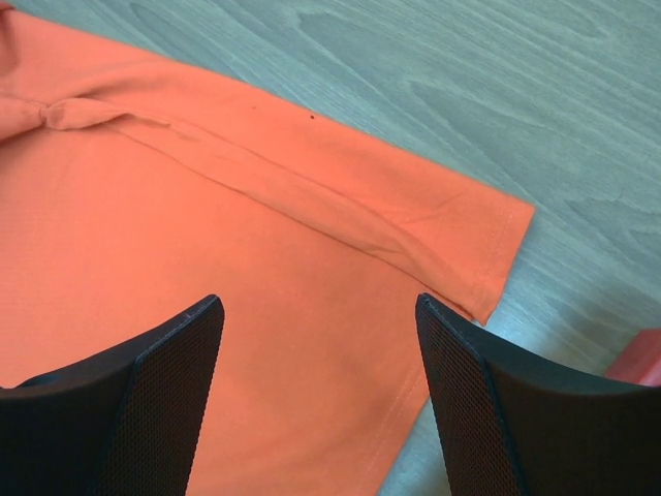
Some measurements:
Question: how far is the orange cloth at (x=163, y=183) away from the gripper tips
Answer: 22.3 cm

